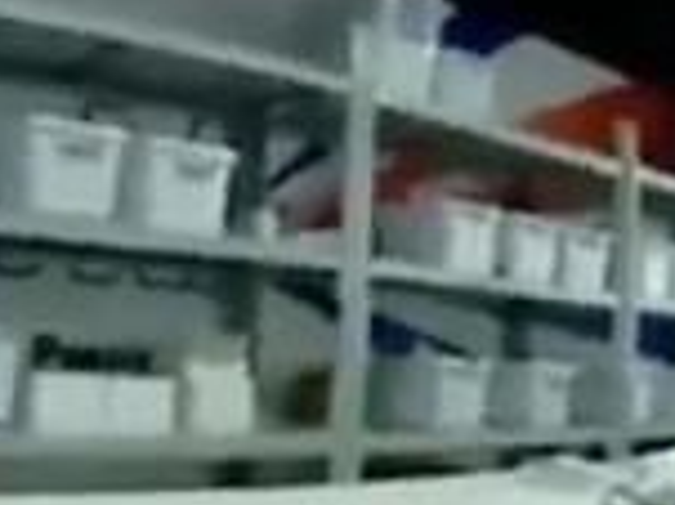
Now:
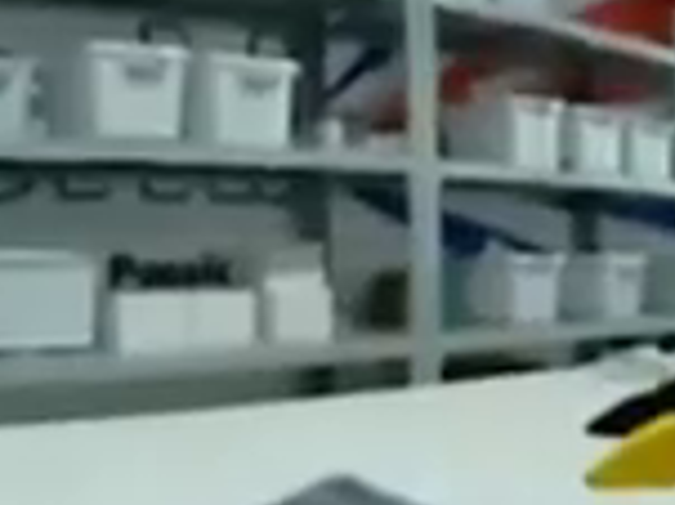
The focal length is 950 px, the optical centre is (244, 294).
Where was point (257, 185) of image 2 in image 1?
[187, 273]
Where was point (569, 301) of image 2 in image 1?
[496, 408]
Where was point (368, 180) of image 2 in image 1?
[300, 276]
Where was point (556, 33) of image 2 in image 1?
[498, 140]
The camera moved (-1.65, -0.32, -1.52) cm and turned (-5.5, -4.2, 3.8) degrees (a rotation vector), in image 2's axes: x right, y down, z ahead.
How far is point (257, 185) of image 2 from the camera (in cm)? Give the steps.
Same point in image 1: (187, 273)
Lens distortion: small
Without the rotation = (187, 273) rotated by (5.5, 4.2, -3.8) degrees = (252, 183)
Disparity in x = 252 - 257 = -5 px, too small to triangulate
Estimated depth ≈ 330.4 cm
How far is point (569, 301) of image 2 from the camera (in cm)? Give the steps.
Same point in image 1: (496, 408)
Lens distortion: too large to triangulate
Estimated depth ≈ 355.0 cm
